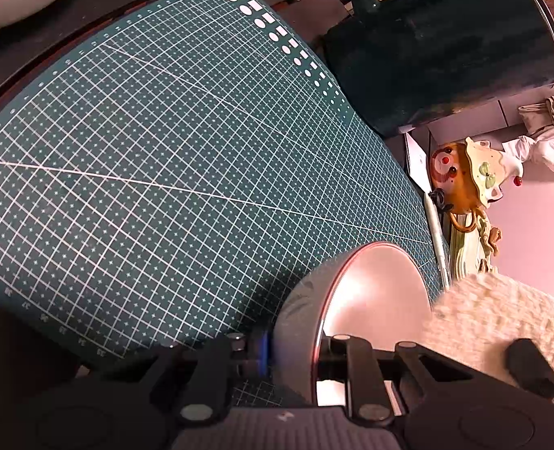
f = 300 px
What's the as-the-crow-flies distance from the surface at [194, 393] to the surface at [405, 368]? Give it in inches. Digits only.

2.3

depth of the surface at [228, 420]
Give it in inches. Digits only.

2.1

What's the z-distance of the surface at [368, 382] from the camera? Give it in inches. Digits only.

2.6

